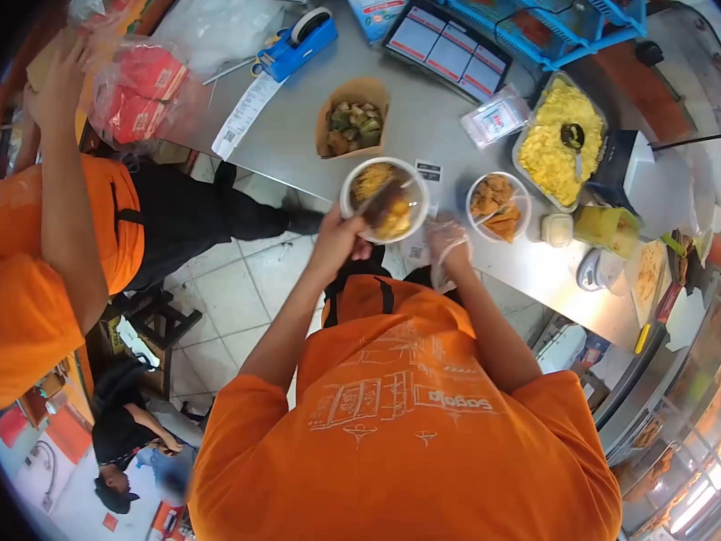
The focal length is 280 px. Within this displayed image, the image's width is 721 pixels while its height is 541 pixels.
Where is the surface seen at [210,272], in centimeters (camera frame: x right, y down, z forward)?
(-84.1, 1.3, 139.1)

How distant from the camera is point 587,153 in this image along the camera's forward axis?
1.314 feet

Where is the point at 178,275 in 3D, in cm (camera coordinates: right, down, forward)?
(-109.6, 3.0, 140.6)

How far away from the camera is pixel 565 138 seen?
396 mm

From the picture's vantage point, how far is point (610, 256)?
0.477 metres

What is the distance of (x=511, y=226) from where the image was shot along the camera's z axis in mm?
442

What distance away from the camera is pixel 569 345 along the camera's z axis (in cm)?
117.3

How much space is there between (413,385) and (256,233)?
0.859 m

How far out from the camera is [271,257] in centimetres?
137.6

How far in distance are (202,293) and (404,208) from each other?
144.8 cm

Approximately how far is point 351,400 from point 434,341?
0.510 feet

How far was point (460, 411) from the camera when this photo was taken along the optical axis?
0.787 ft

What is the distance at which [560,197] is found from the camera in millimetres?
449

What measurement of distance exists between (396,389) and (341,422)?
72mm

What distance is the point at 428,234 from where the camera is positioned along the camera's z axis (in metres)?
0.469

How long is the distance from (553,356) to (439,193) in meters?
1.281

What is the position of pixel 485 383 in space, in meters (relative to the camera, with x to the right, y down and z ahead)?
(0.155, 0.143, 0.304)

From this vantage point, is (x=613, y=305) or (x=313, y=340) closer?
(x=313, y=340)

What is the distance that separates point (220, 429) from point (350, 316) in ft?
0.982

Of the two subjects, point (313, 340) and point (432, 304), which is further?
point (432, 304)
